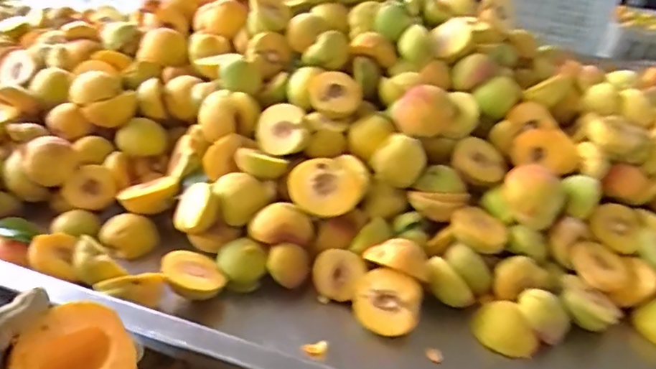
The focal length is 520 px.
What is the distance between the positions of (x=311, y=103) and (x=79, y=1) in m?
1.17

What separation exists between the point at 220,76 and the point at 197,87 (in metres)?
0.05

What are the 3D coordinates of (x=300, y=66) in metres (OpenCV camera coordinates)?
(-0.037, -0.158, 0.700)

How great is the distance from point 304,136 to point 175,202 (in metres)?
0.17

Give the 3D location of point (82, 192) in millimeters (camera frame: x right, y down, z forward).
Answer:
(-297, 10, 633)

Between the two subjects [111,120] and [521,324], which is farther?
[111,120]

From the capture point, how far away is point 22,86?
73.2 centimetres

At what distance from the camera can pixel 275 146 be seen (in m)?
0.63

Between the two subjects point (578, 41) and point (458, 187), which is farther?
point (578, 41)

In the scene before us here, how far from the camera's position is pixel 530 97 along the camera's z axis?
2.241ft

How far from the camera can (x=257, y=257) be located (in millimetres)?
562

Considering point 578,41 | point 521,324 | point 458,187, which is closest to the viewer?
point 521,324

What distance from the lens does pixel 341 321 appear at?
55.4cm

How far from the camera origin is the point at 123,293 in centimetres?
48.6

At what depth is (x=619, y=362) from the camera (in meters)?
0.55

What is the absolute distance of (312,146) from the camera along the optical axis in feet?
2.10

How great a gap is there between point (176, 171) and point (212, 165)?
0.176 feet

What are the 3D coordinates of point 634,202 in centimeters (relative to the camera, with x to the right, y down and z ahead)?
(37.9, 2.2, 64.7)

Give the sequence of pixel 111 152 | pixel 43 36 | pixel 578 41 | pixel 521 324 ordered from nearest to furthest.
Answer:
pixel 521 324, pixel 111 152, pixel 43 36, pixel 578 41

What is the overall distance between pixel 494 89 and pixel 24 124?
2.009 feet

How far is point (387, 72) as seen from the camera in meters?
0.73

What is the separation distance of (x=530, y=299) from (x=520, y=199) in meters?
0.11

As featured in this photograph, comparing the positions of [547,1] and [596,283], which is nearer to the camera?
[596,283]
